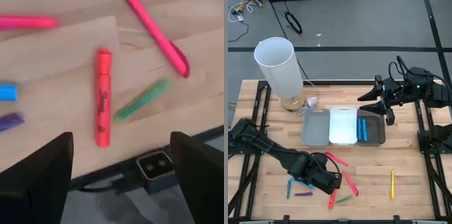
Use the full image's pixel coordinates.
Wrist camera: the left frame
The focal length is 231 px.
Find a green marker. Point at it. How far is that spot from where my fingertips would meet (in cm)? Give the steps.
Where the fingertips would meet: pixel (124, 144), depth ≈ 11.0 cm
Green marker: pixel (141, 99), depth ≈ 30.3 cm
Forward = object depth − fingertip depth = 30.3 − 11.0 = 19.3 cm
Right of the fingertips ≈ 4.1 cm
Down from the fingertips ≈ -2.4 cm
Total distance = √(forward² + right² + down²) = √(19.3² + 4.1² + (-2.4)²) = 19.9 cm
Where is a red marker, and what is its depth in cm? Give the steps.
Position in the image: (104, 96)
Opposite edges: (103, 146), (104, 48)
Size in the image = √((104 − 103)² + (146 − 48)²) = 98 px
Real size ≈ 12.2 cm
Distance from the camera = focal length × real size / size in the image = 231 × 12.2 / 98 = 28.8 cm
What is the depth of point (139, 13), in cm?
25.8
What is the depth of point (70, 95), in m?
0.277
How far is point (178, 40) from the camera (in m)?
0.290
